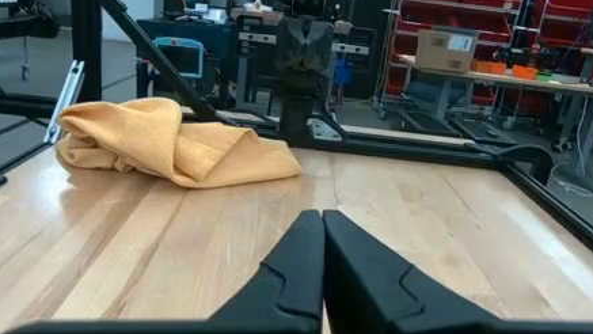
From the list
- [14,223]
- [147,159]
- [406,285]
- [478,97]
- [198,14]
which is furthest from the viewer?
[478,97]

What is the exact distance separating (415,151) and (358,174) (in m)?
0.152

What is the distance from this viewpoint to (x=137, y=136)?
537 millimetres

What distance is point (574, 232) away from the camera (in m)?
0.558

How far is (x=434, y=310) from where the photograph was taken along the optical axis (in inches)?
2.47

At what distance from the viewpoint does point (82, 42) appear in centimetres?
69.7

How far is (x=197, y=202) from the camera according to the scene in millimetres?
514

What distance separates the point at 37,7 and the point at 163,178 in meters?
0.437

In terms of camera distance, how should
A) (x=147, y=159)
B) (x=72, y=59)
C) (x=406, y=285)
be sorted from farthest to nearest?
1. (x=72, y=59)
2. (x=147, y=159)
3. (x=406, y=285)

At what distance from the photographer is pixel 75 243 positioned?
41.0 centimetres

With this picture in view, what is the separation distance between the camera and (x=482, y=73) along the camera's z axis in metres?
2.829

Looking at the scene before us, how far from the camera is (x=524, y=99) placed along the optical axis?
3.839m

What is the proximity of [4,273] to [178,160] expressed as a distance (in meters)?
0.233

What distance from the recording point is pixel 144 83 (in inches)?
109.91

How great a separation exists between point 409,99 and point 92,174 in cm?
321.4

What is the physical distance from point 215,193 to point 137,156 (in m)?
0.104

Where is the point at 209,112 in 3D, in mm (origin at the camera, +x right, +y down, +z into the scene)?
(-147, -93, 736)

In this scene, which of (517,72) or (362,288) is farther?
(517,72)

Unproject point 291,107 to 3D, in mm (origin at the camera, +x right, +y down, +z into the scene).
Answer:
(-10, -99, 734)

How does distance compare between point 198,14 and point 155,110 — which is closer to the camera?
point 155,110

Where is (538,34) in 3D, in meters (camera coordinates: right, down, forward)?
(2.062, -1.133, 3.787)

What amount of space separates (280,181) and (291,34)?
19.3 centimetres

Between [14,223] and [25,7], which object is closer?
[14,223]
